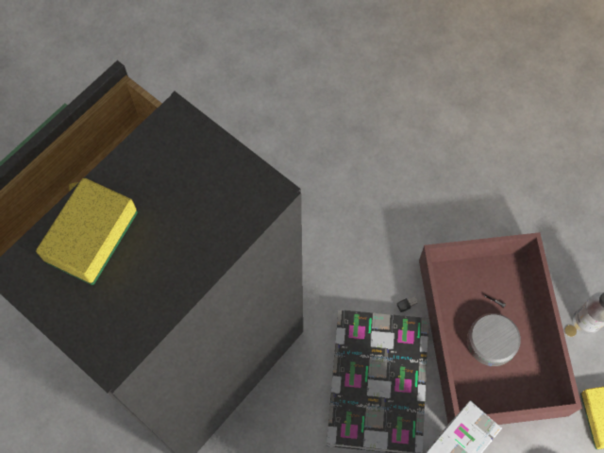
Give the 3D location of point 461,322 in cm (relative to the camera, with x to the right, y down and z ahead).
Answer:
(27.4, 16.5, 147.1)

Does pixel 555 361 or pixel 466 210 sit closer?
pixel 555 361

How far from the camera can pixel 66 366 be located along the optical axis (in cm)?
144.8

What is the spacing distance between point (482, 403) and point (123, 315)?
2.451 ft

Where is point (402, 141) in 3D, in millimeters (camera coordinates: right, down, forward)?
(189, -161, 1609)

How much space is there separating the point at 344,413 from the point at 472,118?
0.619m

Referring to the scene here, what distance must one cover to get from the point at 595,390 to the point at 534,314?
0.523 ft

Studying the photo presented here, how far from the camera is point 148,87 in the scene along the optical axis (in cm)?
165.6

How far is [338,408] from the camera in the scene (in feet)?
4.550

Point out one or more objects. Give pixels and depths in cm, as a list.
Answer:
- book [378,382]: 140.2 cm
- can [494,339]: 142.3 cm

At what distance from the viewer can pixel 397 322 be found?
4.727 feet

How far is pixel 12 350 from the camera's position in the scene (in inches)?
57.45

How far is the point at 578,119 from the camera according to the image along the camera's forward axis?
1624mm

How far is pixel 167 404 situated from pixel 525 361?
26.35 inches

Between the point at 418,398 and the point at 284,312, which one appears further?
the point at 418,398

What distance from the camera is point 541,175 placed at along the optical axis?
1.580m

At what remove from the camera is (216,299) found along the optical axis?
3.077ft

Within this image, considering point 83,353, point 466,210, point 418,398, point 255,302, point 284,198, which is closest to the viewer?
point 83,353
